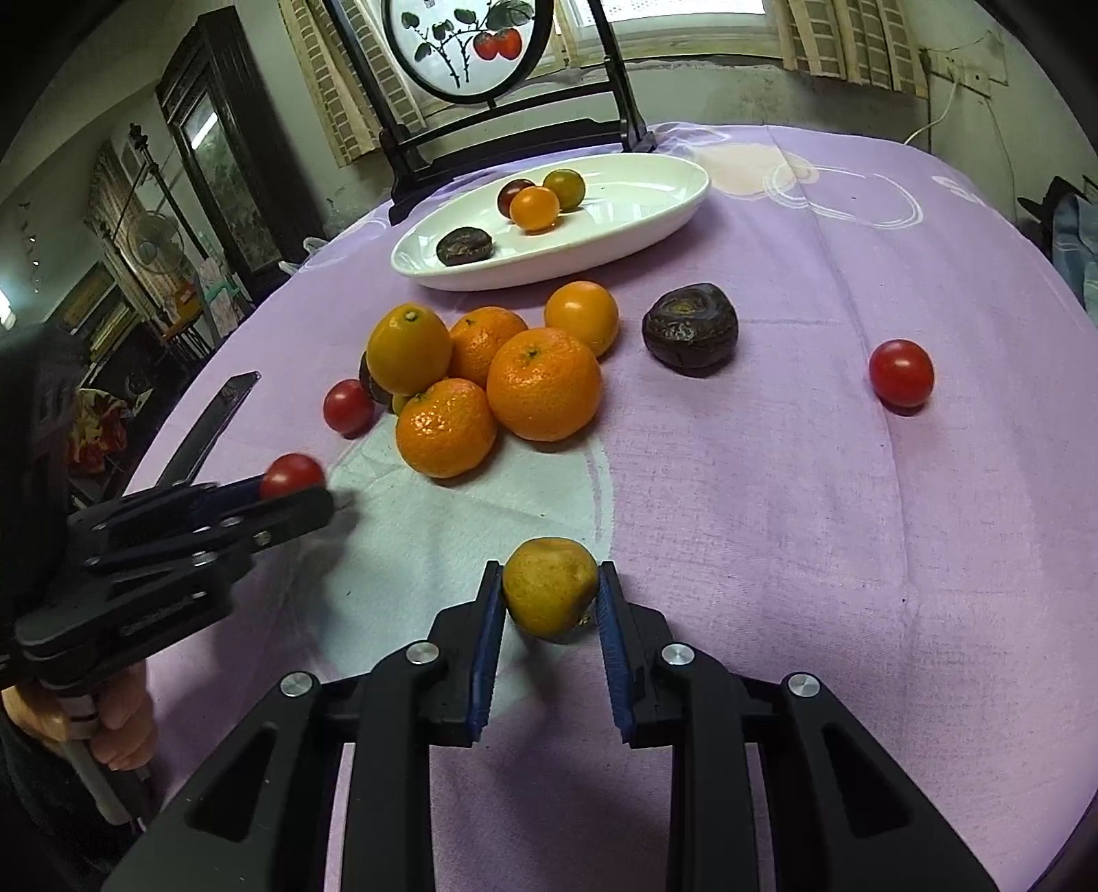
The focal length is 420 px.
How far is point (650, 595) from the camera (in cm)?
12.3
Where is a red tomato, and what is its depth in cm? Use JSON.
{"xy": [901, 370], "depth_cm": 12.0}
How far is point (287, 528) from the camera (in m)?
0.136
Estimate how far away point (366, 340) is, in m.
0.283
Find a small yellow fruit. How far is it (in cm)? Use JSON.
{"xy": [550, 577], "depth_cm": 10.6}
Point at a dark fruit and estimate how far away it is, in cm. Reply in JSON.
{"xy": [692, 329], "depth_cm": 16.1}
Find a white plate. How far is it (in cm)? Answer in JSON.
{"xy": [638, 200], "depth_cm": 29.4}
